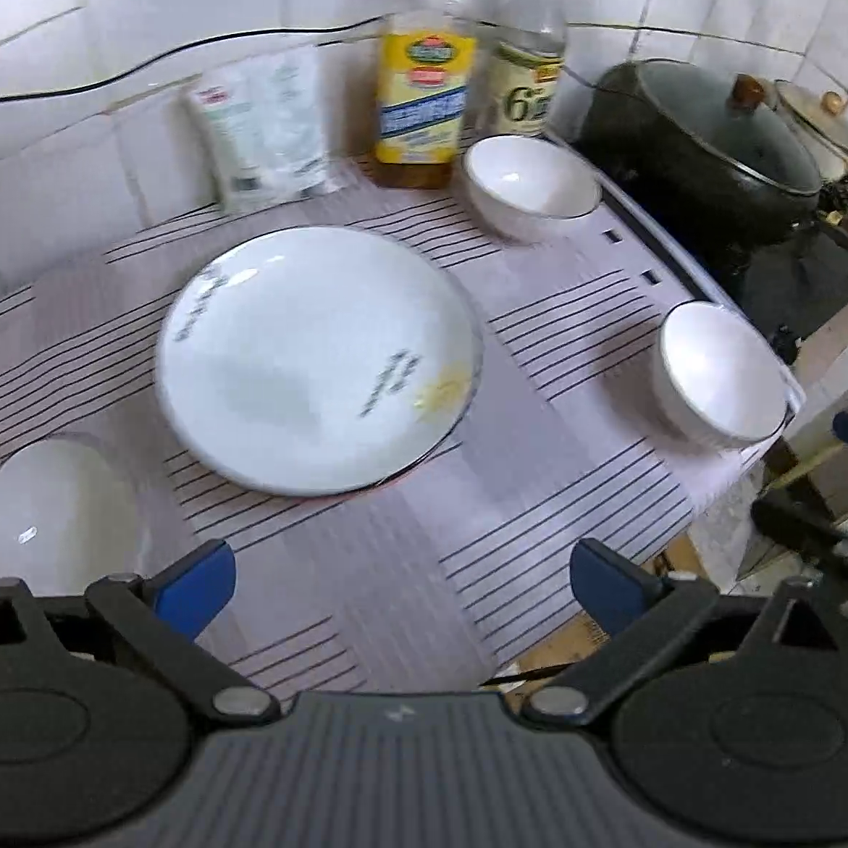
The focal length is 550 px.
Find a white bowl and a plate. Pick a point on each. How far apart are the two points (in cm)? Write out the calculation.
White bowl: at (56, 515), depth ≈ 29.4 cm
Plate: at (317, 355), depth ≈ 37.3 cm
Offset in the image plane ≈ 19.4 cm
Depth offset = 37.3 − 29.4 = 7.9 cm
Total distance = √(offset in the image plane² + depth offset²) = √(19.4² + 7.9²) = 20.9 cm
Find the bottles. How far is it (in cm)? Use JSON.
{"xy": [427, 94], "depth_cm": 38.7}
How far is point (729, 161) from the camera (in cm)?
41.9
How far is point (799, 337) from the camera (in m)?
0.561
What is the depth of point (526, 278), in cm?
44.2
